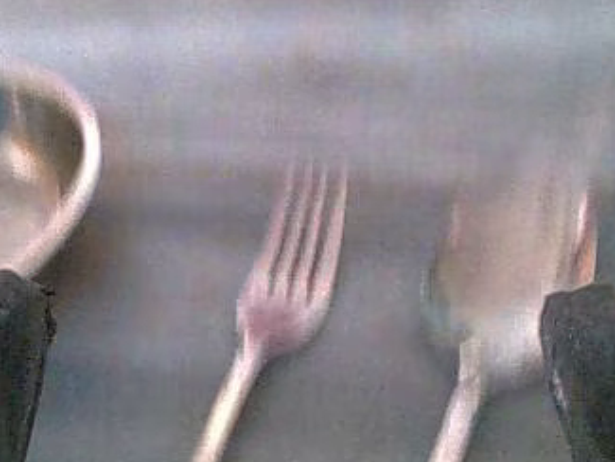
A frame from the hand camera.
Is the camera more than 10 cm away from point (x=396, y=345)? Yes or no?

Yes.

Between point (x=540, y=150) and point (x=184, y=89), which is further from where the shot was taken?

Point (x=184, y=89).

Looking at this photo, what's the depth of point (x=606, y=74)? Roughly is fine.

28 cm.

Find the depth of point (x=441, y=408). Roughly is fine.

18 cm.

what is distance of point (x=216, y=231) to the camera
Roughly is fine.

24 cm.

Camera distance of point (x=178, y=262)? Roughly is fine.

23 cm.

